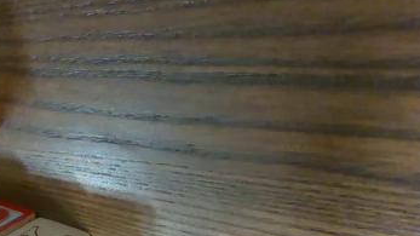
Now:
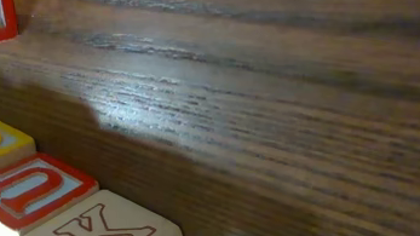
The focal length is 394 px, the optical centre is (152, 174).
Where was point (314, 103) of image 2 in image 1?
[177, 164]
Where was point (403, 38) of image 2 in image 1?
[209, 126]
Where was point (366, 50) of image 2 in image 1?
[194, 133]
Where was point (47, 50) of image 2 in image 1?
[15, 139]
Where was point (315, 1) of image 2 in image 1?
[164, 108]
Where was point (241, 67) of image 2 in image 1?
[135, 145]
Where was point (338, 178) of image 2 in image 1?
[200, 208]
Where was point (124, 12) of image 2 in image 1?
[63, 115]
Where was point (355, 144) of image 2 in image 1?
[203, 186]
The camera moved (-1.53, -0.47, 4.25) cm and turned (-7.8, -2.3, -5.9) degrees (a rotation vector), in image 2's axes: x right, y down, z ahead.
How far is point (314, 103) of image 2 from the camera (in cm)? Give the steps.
Same point in image 1: (177, 164)
Lens distortion: small
Without the rotation = (177, 164) rotated by (7.8, 2.3, 5.9) degrees = (197, 113)
Disparity in x = 197 − 314 = -117 px
Pixels from centre = 197 − 152 = 45 px
Depth = (focal length × move right − pixels from centre × move ahead) ÷ disparity = (394 × (-1.53) − 45 × 4.25) ÷ (-117) = (-602.82 − 191.25) ÷ (-117) = -794.07 ÷ (-117) = 6.8 cm
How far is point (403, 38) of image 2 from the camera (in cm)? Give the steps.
Same point in image 1: (209, 126)
Lens distortion: small
Without the rotation = (209, 126) rotated by (7.8, 2.3, 5.9) degrees = (235, 77)
Disparity in x = 235 − 403 = -168 px
Pixels from centre = 235 − 152 = 83 px
Depth = (focal length × move right − pixels from centre × move ahead) ÷ disparity = (394 × (-1.53) − 83 × 4.25) ÷ (-168) = (-602.82 − 352.75) ÷ (-168) = -955.57 ÷ (-168) = 5.7 cm
